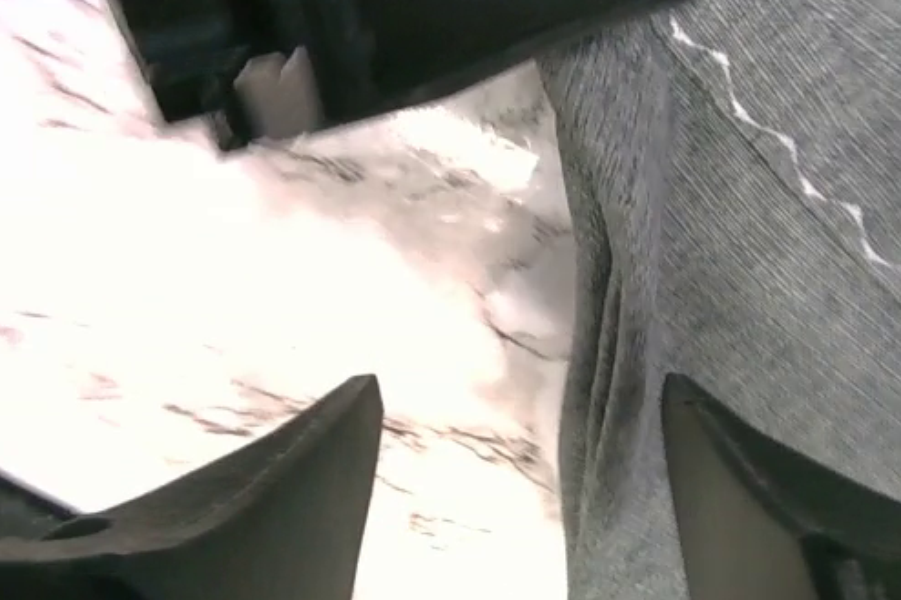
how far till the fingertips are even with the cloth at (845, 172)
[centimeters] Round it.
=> About 5 cm along the axis.
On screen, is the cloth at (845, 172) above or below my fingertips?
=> The cloth at (845, 172) appears above the fingertips in the image.
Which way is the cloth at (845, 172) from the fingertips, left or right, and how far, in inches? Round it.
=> About 3 in right.
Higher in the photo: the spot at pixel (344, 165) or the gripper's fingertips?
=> The spot at pixel (344, 165) is higher in the photo.
